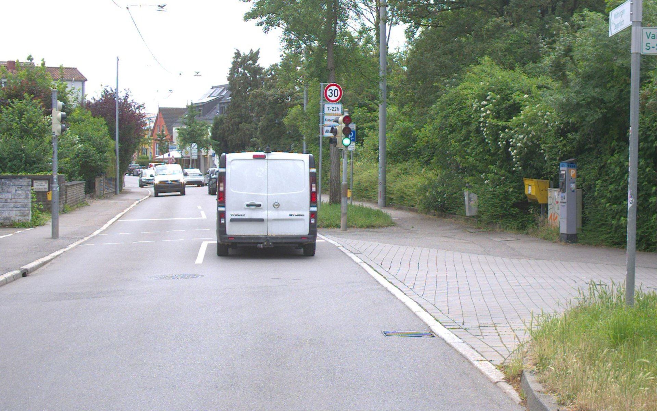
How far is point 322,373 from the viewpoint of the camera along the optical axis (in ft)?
30.9

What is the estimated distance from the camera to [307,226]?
68.1 feet

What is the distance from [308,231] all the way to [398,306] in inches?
264

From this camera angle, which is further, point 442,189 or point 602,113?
point 442,189

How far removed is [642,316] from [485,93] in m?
19.8

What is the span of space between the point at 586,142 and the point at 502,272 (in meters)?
8.17

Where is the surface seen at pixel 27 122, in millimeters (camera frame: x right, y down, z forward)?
(-10905, -2864, 42803)

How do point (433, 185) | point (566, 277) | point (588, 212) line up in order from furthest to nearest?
point (433, 185) > point (588, 212) > point (566, 277)

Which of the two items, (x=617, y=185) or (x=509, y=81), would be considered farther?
(x=509, y=81)

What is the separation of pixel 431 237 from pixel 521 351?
1806 cm

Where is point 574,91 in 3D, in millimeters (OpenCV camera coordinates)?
(5378, -2371, 25409)

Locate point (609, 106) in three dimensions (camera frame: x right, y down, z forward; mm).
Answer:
(6162, -2052, 25504)

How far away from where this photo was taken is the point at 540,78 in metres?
31.5

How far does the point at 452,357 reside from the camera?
33.7 feet

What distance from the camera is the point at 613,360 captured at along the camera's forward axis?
8.28 m

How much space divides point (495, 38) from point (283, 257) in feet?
53.3

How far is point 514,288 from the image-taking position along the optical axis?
678 inches

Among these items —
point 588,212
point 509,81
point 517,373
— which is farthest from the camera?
point 509,81

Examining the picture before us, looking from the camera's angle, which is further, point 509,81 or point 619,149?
point 509,81

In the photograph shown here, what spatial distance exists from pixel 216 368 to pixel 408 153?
40030 mm

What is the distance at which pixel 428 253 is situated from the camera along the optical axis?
2321cm

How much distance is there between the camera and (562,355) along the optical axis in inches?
344

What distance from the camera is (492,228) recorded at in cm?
3057
